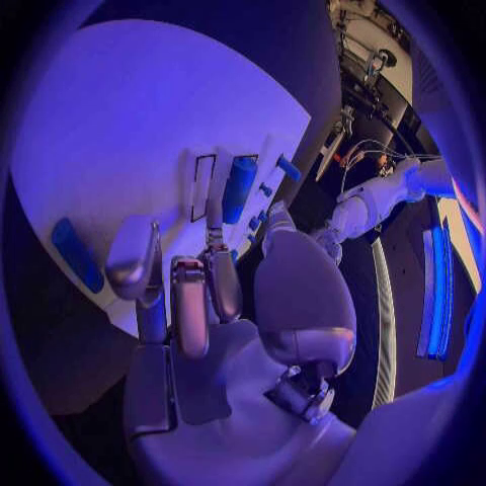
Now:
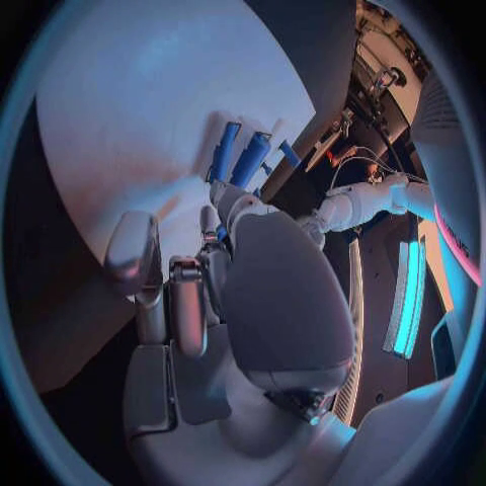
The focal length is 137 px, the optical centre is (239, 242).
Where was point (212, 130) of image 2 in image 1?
[186, 168]
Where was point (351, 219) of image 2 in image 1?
[368, 220]
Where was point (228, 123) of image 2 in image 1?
[198, 157]
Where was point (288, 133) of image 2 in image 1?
[282, 147]
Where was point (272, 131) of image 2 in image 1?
[261, 150]
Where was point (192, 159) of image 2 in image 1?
[174, 201]
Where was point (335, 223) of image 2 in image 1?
[351, 229]
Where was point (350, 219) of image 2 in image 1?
[367, 220]
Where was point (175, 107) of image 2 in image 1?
[138, 159]
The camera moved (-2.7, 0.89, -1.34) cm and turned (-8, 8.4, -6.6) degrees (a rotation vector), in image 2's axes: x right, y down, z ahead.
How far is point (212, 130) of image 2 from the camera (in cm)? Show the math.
In image 1: (186, 168)
Lens distortion: too large to triangulate
Estimated depth ~ 9.9 cm
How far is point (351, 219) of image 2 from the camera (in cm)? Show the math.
In image 1: (368, 220)
Lens distortion: too large to triangulate
Estimated depth ~ 35.3 cm
